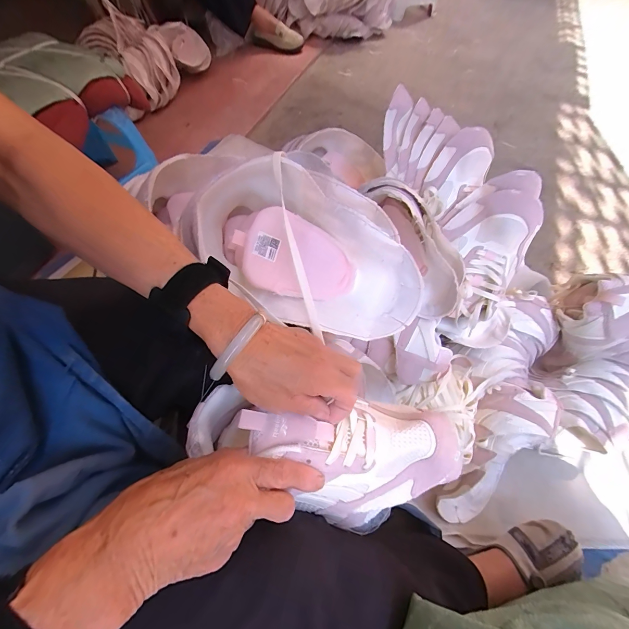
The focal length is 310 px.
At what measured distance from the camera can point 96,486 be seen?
0.886 ft

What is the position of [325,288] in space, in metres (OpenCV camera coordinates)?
(0.011, -0.027, 0.335)

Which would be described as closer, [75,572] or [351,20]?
[75,572]

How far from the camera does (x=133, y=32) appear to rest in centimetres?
119.3

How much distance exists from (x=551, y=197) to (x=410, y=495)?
1.218 metres

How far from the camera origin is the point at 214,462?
0.717 feet

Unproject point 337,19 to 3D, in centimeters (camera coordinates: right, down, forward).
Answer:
(11.8, -149.9, 159.8)

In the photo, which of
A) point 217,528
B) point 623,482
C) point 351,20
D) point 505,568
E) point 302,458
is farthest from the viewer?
point 351,20

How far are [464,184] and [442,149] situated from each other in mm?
65

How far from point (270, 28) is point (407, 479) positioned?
1.809 meters

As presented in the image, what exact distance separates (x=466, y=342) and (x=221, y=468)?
1.619 feet

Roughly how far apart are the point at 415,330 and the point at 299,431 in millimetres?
269

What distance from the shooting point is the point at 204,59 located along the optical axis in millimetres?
1315

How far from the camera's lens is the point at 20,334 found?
0.921 ft

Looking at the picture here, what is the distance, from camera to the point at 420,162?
50.3 centimetres

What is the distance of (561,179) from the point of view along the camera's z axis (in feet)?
3.591

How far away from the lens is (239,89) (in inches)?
51.87

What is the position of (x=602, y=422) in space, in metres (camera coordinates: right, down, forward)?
(0.482, 0.181, 0.526)

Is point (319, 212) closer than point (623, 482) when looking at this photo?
Yes

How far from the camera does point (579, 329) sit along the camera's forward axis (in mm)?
552

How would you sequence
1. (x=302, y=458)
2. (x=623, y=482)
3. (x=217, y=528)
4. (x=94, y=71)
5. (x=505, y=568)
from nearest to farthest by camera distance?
(x=217, y=528), (x=302, y=458), (x=505, y=568), (x=623, y=482), (x=94, y=71)

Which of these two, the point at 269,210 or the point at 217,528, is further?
the point at 269,210

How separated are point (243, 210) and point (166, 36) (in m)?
1.384
